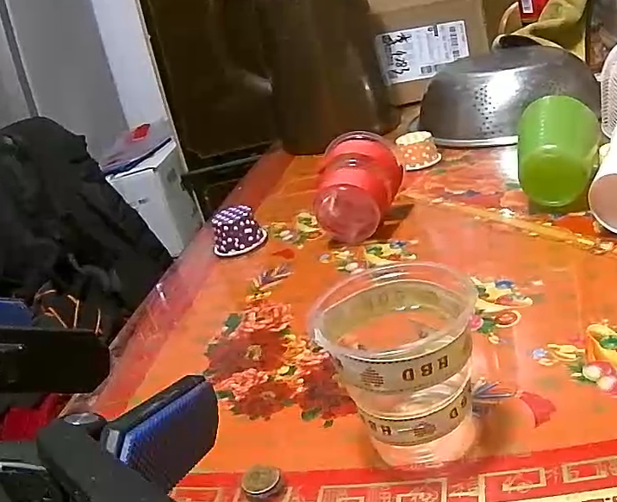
depth at the spot at pixel (227, 22) (inches): 30.3
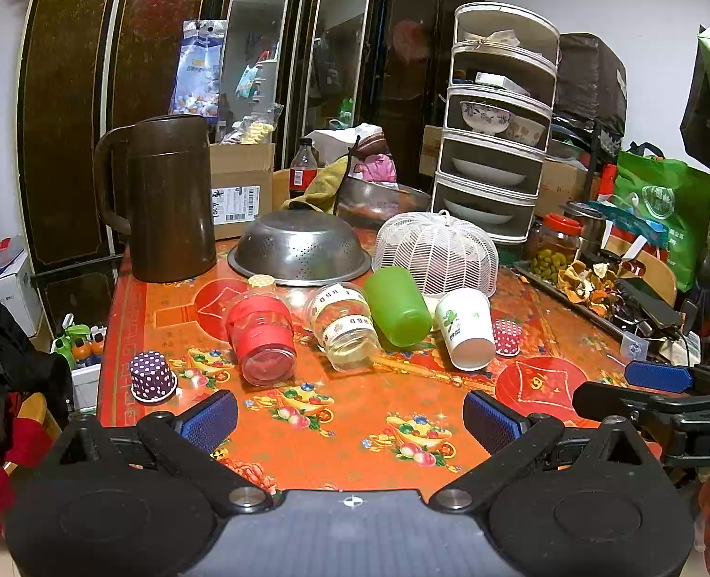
depth at the spot at pixel (284, 142) (inches): 45.0
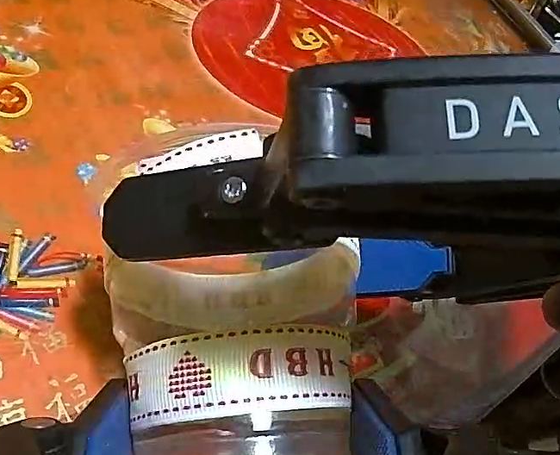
depth at the spot at pixel (202, 100) (inches): 10.2
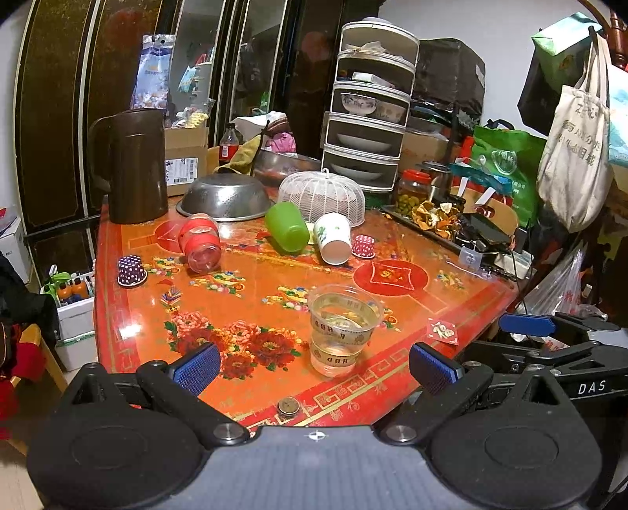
depth at the spot at pixel (266, 363) (inches): 12.0
